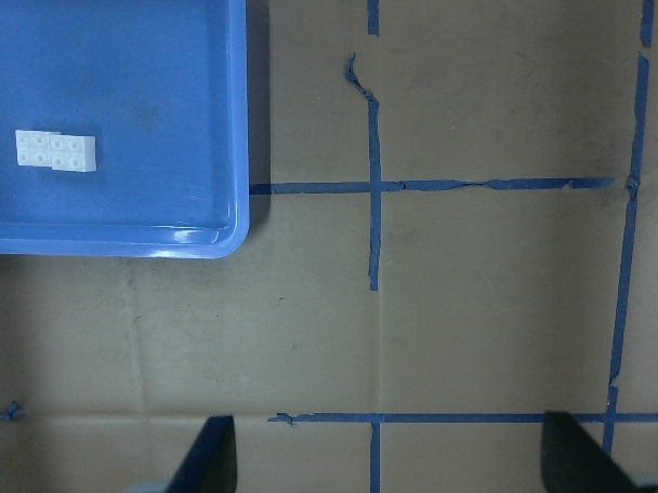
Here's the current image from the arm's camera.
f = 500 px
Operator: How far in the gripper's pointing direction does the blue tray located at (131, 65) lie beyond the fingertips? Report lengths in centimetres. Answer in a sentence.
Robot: The blue tray located at (131, 65) lies ahead of the gripper tips, along the gripper axis, by 32.1 cm.
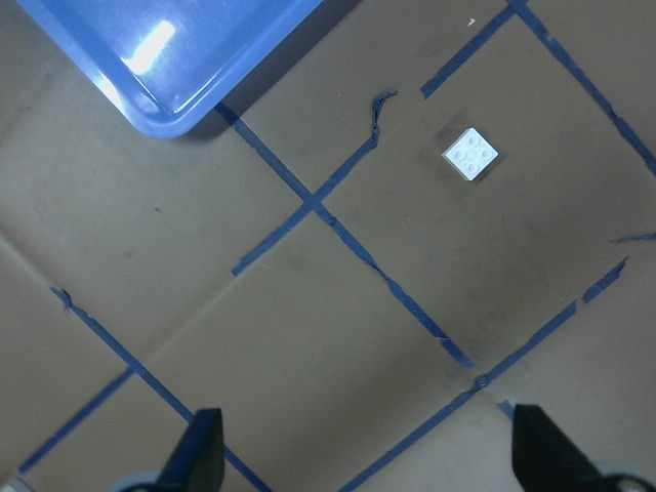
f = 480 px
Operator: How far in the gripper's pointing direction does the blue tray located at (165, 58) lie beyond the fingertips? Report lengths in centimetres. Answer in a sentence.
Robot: The blue tray located at (165, 58) lies ahead of the gripper tips, along the gripper axis, by 28.0 cm.
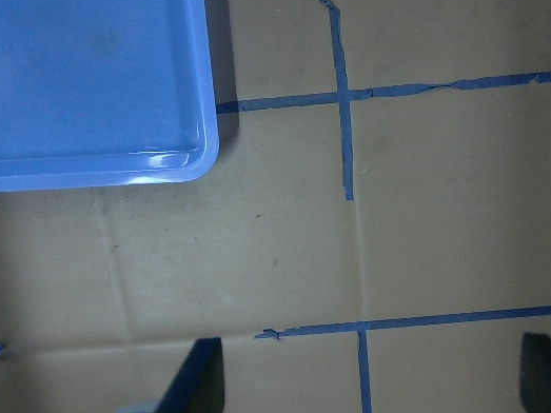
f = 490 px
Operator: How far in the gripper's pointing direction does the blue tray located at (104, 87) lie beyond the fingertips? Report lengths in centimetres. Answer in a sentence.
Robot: The blue tray located at (104, 87) lies ahead of the gripper tips, along the gripper axis, by 30.8 cm.
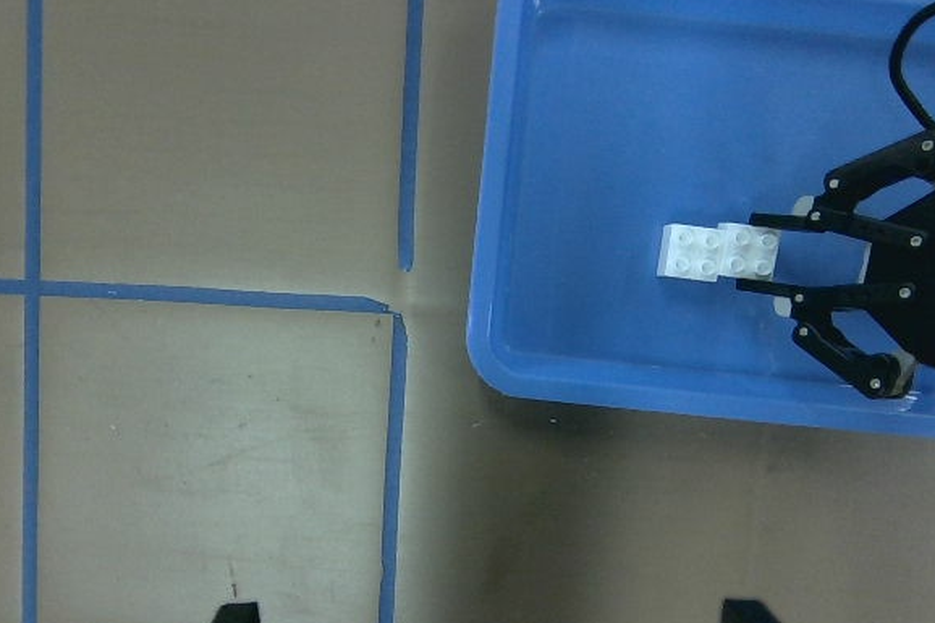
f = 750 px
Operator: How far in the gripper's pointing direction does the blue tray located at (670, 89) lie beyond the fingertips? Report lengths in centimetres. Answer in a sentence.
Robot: The blue tray located at (670, 89) lies ahead of the gripper tips, along the gripper axis, by 33.2 cm.
